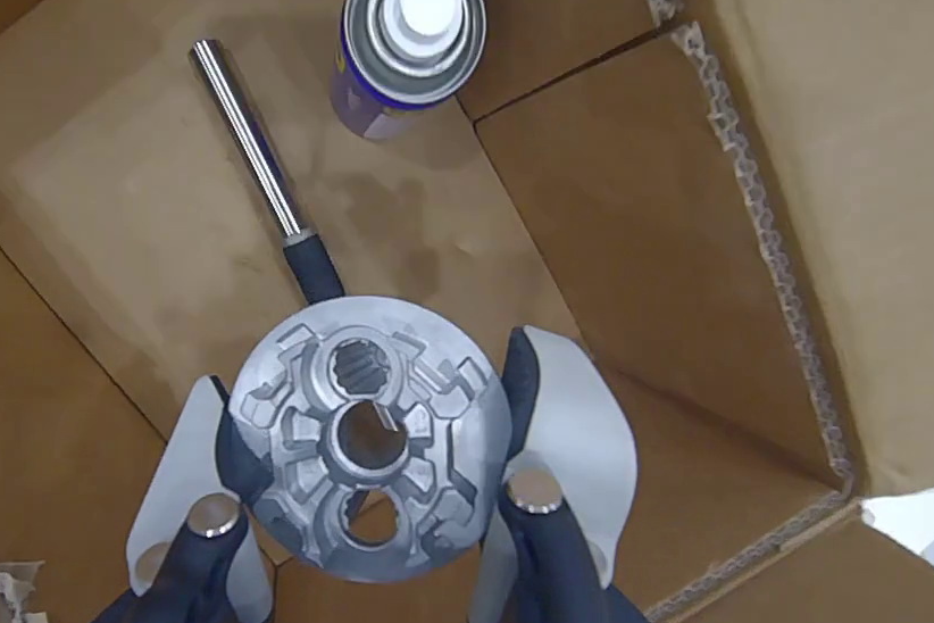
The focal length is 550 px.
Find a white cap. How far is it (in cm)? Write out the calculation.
Position in the image: (413, 26)
Endpoints: (382, 11), (464, 11)
Size in the image = 464 − 382 = 82 px
Physical size ≈ 2.3 cm
Distance from the camera = focal length × physical size ÷ size in the image = 550 × 2.3 ÷ 82 = 15.4 cm
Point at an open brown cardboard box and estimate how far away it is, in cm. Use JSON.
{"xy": [703, 89], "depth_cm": 11.6}
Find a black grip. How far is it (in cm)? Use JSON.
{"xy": [314, 270], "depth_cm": 25.6}
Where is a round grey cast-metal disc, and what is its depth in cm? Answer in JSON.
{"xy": [317, 493], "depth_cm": 11.1}
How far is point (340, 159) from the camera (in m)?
0.261
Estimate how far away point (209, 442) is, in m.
0.104
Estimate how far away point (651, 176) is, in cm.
15.5
